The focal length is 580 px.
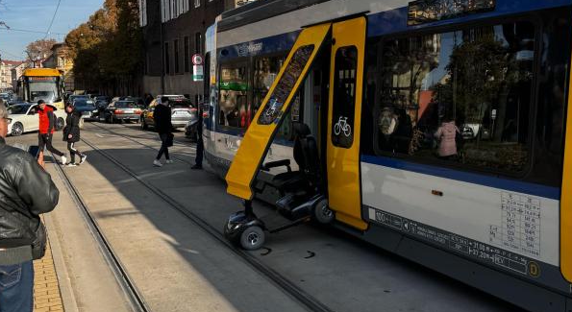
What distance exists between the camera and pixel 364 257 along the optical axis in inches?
270

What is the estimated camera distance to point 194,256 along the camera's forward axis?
686 centimetres

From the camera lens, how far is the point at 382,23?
6171 millimetres

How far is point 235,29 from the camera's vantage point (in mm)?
10182

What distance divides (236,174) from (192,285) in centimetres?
198

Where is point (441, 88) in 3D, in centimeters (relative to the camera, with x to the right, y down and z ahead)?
(143, -62, 544)

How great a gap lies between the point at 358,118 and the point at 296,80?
944 millimetres

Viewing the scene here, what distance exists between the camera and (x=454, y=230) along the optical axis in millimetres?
5213

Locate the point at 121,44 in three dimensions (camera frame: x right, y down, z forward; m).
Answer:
(-15.24, -10.34, 52.75)

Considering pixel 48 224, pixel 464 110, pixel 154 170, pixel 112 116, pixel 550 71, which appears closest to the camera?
pixel 550 71

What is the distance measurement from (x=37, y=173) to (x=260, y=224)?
4222mm

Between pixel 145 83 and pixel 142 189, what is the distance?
4175 centimetres

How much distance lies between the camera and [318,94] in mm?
7675

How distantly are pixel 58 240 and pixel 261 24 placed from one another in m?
4.40

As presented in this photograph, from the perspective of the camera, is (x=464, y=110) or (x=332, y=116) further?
(x=332, y=116)

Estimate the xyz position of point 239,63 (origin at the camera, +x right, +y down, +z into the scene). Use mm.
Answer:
(-803, -1601, 9999)

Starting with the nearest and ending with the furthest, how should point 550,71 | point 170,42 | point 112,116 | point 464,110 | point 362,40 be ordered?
1. point 550,71
2. point 464,110
3. point 362,40
4. point 112,116
5. point 170,42

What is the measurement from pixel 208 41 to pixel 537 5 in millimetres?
8611

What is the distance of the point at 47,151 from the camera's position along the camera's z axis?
17809mm

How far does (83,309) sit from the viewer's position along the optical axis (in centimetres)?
525

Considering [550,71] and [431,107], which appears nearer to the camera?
[550,71]

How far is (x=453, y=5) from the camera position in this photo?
5247 mm

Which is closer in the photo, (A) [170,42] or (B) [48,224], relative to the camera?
(B) [48,224]
